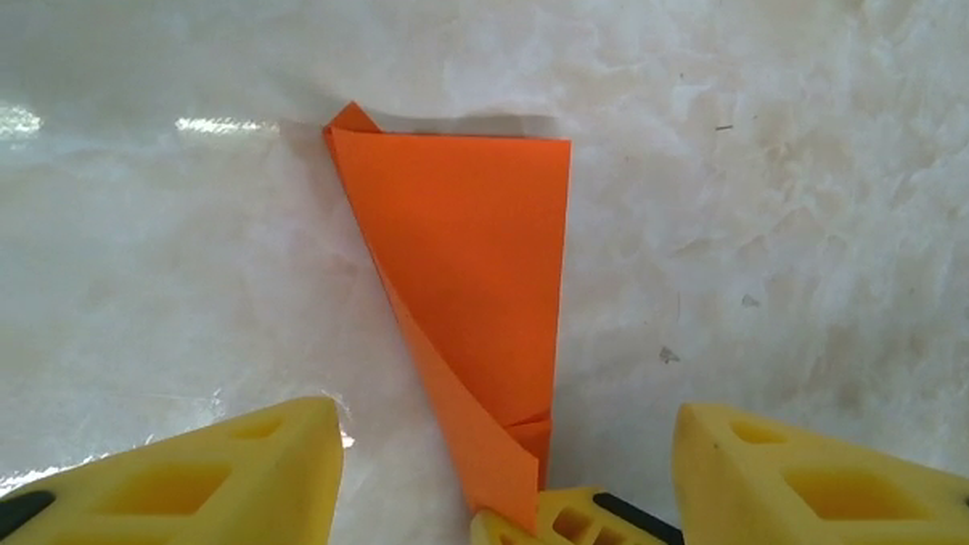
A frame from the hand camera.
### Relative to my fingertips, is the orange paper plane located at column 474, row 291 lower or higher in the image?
higher

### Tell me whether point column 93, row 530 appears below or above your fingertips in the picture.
below

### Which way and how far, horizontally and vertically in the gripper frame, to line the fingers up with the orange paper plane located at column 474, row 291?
left 11 mm, then down 42 mm

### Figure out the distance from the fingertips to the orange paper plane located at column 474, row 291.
108 mm

